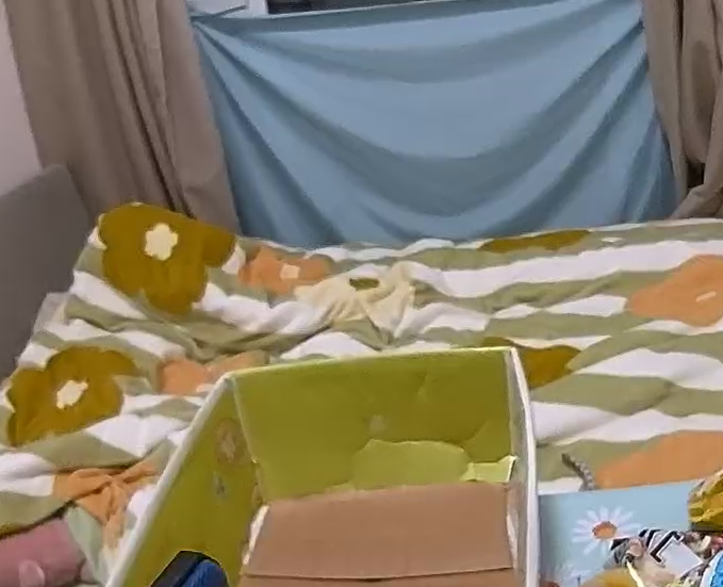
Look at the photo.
<question>Can you tell how far the spot at pixel (x=20, y=420) is from the camera?</question>
<answer>1.08 metres</answer>
<question>is the spot at pixel (x=399, y=77) closer than 3.5 metres to the camera
(Y/N)</question>
<answer>Y</answer>
<question>The spot at pixel (x=179, y=194) — depth?</question>
<answer>1.66 metres</answer>
<question>How far into the scene is the spot at pixel (x=227, y=298), counting from the camera?</question>
<answer>1.29 metres</answer>
